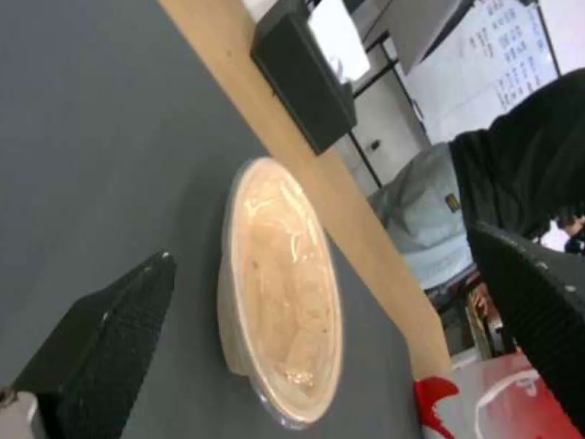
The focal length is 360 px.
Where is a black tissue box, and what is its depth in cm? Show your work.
Location: (285, 52)
Opposite edges: (273, 87), (325, 59)
Span in the image = sqrt((325 - 273)^2 + (87 - 59)^2) = 59 px
True span ≈ 10.1 cm
Distance = focal length * true span / span in the image = 360 * 10.1 / 59 = 61.6 cm
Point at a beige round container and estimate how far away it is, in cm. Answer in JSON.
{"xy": [280, 312], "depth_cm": 35.8}
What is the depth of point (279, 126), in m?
0.632
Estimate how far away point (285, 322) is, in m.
0.355
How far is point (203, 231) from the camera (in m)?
0.365
